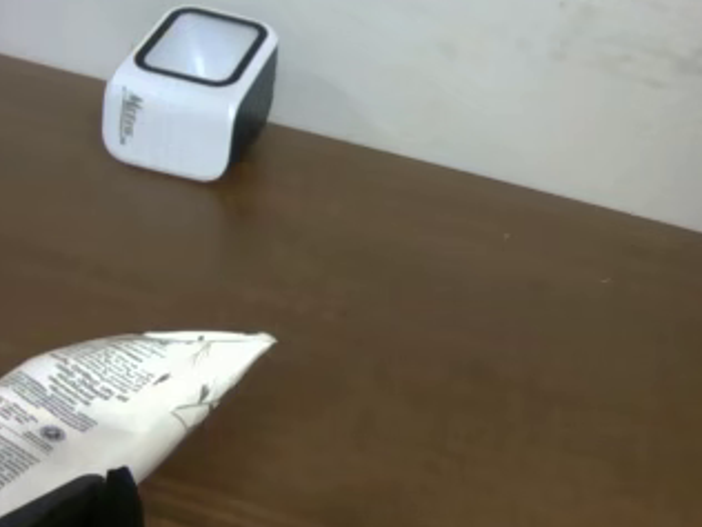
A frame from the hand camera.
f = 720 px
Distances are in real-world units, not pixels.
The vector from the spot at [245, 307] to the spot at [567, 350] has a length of 7.5in.
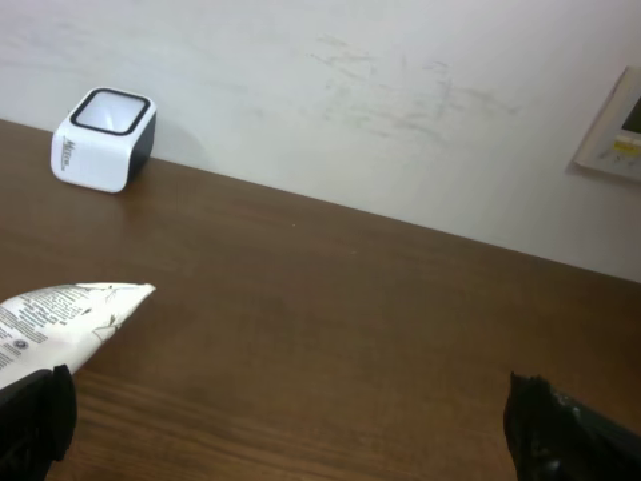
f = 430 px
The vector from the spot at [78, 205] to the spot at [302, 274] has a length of 10.1in.
